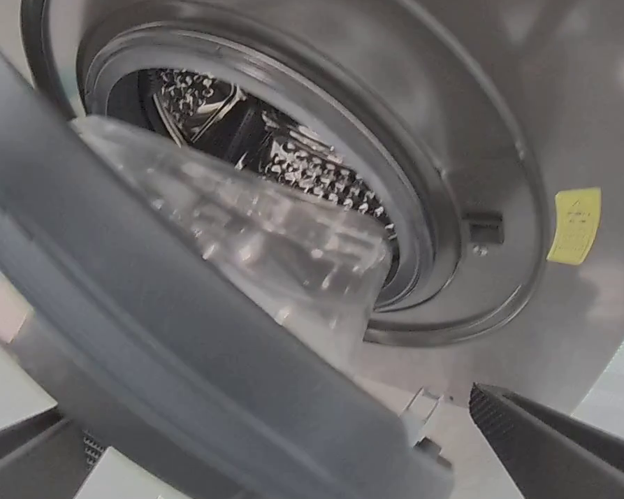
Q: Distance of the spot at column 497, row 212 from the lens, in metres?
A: It's 0.166 m away.
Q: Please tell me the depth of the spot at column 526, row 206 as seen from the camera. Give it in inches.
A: Maybe 6.0 in.
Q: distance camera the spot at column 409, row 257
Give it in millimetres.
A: Estimated at 238 mm.
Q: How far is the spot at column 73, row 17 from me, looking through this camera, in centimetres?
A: Depth: 17.3 cm.
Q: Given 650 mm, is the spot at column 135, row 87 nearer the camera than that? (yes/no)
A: Yes
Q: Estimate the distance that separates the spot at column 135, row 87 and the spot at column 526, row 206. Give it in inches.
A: 12.2 in
